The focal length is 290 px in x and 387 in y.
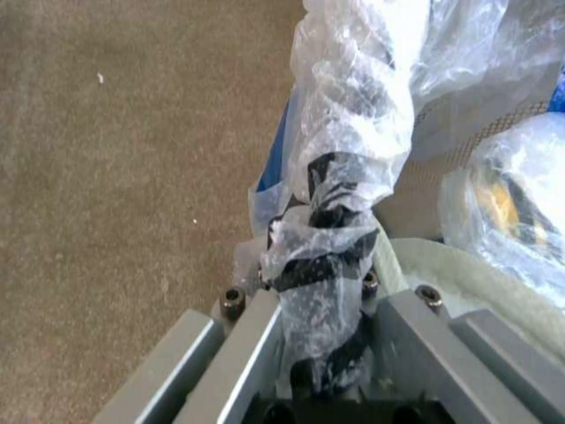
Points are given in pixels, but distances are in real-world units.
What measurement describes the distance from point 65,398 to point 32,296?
0.090 metres

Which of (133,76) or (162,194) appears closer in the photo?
(162,194)

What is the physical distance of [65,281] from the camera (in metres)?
0.309

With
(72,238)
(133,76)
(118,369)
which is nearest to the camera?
(118,369)

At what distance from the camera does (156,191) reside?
0.381 metres

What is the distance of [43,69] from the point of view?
1.351ft

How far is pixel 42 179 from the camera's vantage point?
0.347 m

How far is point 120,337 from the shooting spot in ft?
0.991

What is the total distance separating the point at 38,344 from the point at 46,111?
24.1cm

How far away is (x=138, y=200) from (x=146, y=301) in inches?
4.08

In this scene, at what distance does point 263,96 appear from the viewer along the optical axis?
0.510 metres

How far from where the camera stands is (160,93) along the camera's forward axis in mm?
451

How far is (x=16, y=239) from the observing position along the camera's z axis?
1.025 feet

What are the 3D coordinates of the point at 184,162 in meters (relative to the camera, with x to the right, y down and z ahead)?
(-0.138, -0.054, 0.411)

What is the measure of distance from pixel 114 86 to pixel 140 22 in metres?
0.130

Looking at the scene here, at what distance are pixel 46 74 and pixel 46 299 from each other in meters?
0.262

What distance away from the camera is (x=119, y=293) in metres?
0.319

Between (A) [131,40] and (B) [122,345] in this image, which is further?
(A) [131,40]

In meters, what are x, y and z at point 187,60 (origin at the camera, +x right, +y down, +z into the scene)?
(-0.163, -0.200, 0.498)

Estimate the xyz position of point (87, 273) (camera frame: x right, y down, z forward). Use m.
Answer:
(-0.217, 0.051, 0.318)

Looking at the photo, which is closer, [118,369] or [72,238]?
[118,369]

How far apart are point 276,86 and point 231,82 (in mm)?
84

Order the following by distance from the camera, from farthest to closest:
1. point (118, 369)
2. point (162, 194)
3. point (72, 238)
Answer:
point (162, 194)
point (72, 238)
point (118, 369)
